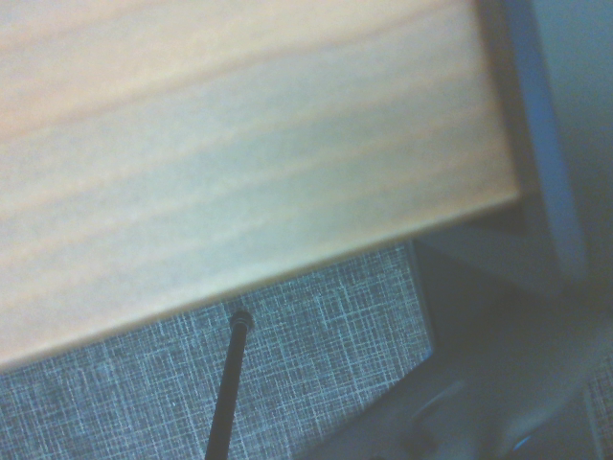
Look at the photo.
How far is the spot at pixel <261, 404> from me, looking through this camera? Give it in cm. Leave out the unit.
76.8
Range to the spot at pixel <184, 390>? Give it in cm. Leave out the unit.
77.2
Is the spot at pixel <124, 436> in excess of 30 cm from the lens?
yes
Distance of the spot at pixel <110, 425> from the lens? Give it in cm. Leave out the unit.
77.4
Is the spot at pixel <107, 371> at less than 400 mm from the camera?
no
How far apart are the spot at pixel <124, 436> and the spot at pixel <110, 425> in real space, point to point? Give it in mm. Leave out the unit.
23
